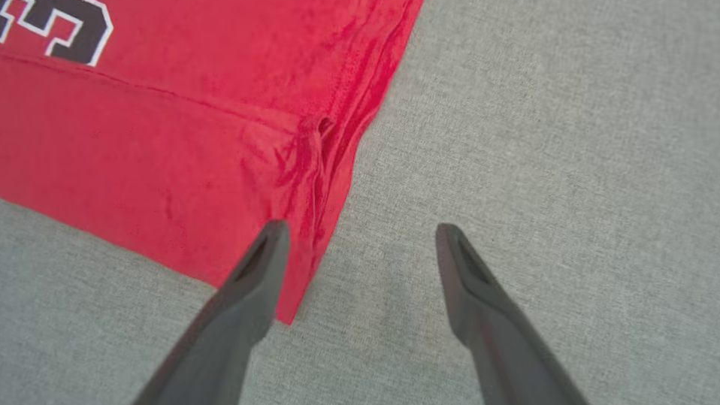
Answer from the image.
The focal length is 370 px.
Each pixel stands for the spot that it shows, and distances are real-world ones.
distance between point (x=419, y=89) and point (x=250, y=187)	10 cm
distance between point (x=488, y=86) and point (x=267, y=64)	12 cm
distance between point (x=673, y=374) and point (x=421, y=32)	23 cm
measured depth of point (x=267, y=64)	19 cm
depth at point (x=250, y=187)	18 cm
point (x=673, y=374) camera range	19 cm
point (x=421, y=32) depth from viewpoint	20 cm
